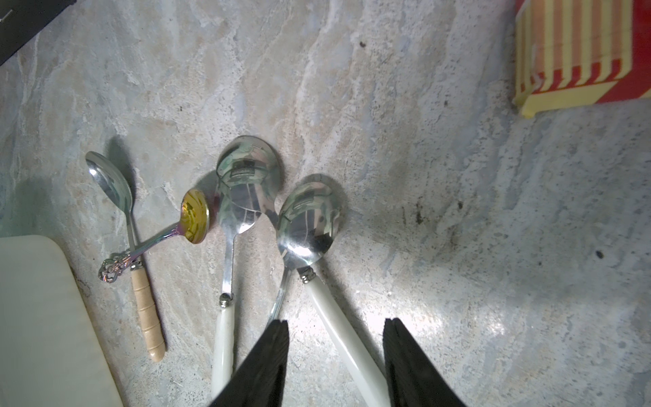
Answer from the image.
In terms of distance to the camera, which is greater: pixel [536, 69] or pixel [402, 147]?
Pixel [402, 147]

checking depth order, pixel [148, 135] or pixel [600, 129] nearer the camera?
Pixel [600, 129]

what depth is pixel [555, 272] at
Approximately 10.1 cm

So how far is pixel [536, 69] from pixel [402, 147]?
Approximately 5.4 cm

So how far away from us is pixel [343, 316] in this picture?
Approximately 13.2 cm

